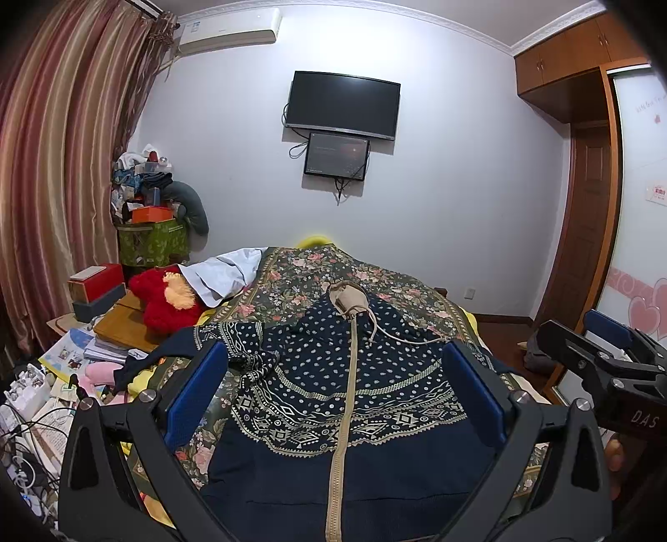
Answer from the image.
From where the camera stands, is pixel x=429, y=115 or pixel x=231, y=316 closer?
pixel x=231, y=316
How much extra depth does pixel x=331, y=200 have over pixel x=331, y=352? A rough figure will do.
4 ft
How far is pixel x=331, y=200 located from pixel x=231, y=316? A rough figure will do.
4 ft
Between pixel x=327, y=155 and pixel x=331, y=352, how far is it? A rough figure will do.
4 ft
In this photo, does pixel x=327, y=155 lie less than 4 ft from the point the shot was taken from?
no
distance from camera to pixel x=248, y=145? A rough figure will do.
5 ft
